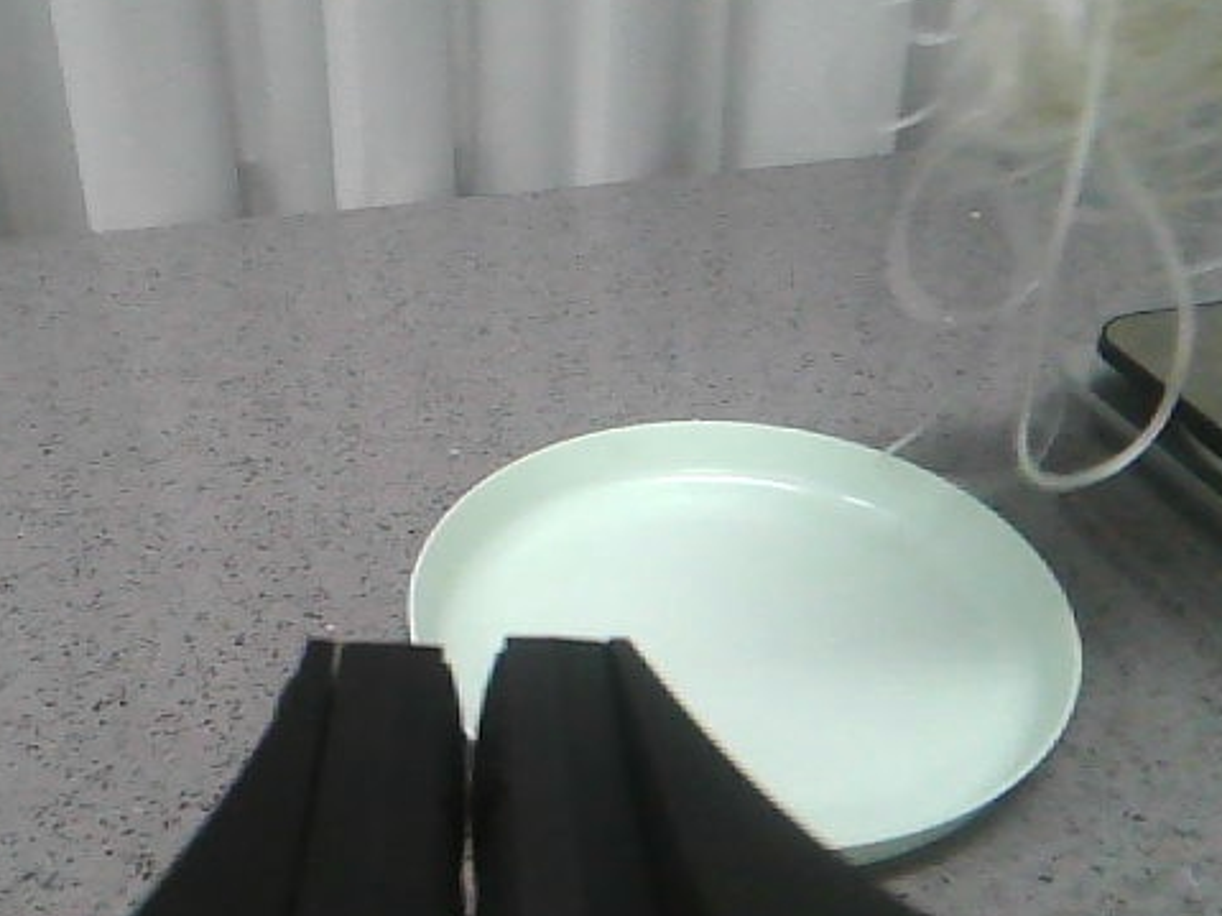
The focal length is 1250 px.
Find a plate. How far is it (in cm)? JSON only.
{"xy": [861, 634], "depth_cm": 36.7}
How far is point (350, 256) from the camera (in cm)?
62.9
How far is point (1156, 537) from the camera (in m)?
0.41
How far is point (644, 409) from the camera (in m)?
0.49
